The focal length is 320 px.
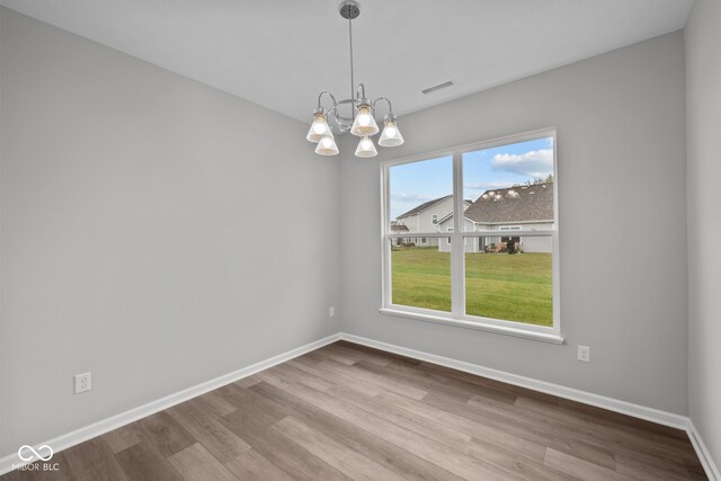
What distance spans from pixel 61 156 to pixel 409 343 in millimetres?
3269

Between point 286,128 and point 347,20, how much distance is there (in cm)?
160

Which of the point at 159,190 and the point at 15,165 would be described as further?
the point at 159,190

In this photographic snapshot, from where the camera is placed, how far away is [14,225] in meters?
1.83

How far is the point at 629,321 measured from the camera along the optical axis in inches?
89.1

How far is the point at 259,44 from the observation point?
7.21 ft

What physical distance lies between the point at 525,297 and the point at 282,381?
2334 mm

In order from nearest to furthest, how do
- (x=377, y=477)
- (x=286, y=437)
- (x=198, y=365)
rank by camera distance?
(x=377, y=477) → (x=286, y=437) → (x=198, y=365)

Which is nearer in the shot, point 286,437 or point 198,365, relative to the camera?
point 286,437

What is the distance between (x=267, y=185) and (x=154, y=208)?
3.48ft

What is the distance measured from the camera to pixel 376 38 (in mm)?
2145

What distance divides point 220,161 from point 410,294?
2.37 m

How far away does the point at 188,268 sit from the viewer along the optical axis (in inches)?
103

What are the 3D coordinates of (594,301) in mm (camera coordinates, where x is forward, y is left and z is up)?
(2398, -1778, -463)

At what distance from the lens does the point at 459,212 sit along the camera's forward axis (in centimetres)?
317

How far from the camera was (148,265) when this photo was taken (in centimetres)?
238

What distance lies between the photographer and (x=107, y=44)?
7.15ft

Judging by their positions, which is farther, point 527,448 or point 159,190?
point 159,190

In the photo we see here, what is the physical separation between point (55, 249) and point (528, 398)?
11.5ft

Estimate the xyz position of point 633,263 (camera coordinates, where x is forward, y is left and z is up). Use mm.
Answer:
(2242, -1943, -160)

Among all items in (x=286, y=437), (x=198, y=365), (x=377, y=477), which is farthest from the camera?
(x=198, y=365)

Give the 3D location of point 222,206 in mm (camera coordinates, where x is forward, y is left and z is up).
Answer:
(2854, 1249, 306)

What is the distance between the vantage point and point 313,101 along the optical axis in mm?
3059
